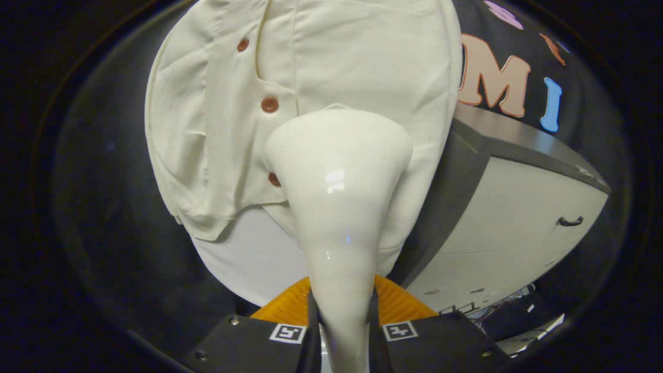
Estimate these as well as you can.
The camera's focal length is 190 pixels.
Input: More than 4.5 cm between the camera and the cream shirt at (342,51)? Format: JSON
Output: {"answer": true}
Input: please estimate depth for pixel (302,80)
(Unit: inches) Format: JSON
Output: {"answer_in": 4.9}
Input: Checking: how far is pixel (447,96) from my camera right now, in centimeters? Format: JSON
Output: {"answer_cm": 11.8}
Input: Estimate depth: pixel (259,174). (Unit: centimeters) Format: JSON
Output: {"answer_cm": 16.8}
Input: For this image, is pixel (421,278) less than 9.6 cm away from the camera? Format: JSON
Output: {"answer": false}
